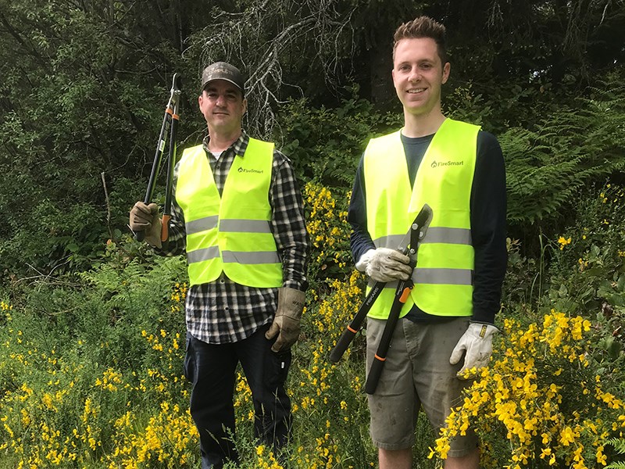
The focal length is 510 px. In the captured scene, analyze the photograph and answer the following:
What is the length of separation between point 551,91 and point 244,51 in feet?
13.3

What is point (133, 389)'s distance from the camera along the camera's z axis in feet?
13.3

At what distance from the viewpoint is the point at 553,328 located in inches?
81.1

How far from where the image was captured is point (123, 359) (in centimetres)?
450

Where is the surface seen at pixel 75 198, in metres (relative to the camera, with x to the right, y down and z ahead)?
(-3.82, -0.59, 8.28)

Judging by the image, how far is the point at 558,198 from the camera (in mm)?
4645

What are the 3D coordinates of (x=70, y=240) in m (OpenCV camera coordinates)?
(-3.54, 0.09, 7.52)

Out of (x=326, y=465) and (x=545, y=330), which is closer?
(x=545, y=330)

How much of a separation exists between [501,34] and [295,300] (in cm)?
516

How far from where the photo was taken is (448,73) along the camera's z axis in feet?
7.07

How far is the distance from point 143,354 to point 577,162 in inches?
173

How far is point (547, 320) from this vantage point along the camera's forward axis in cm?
191

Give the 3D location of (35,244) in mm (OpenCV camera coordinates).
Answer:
(-4128, 146, 7660)

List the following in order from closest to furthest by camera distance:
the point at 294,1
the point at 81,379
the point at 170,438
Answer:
the point at 170,438 → the point at 81,379 → the point at 294,1

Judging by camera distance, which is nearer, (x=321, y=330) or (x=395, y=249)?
(x=395, y=249)

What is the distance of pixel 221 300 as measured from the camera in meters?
2.63

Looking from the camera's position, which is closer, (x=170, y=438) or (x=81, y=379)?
(x=170, y=438)

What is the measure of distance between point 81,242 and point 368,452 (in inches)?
246

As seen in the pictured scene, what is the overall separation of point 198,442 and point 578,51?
5.92 m

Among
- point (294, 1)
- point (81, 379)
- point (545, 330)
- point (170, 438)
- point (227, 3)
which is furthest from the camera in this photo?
point (227, 3)

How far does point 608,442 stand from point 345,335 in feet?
3.43

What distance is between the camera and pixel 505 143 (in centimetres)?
523

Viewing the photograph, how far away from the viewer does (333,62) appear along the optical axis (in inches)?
271
